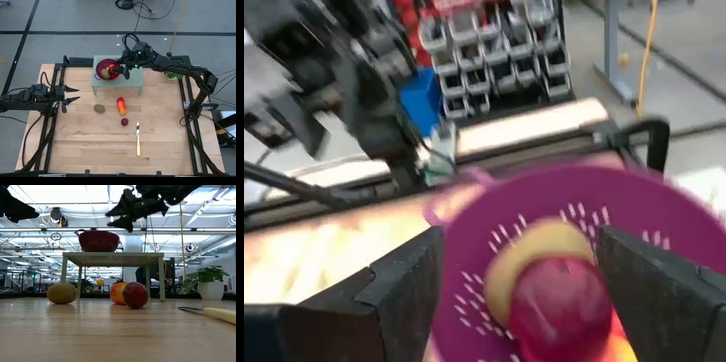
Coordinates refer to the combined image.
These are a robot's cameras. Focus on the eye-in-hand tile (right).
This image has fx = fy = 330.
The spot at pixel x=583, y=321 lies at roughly 0.12 meters from the camera.
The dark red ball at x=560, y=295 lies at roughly 0.13 meters from the camera.
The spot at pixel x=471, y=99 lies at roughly 2.25 meters from the camera.
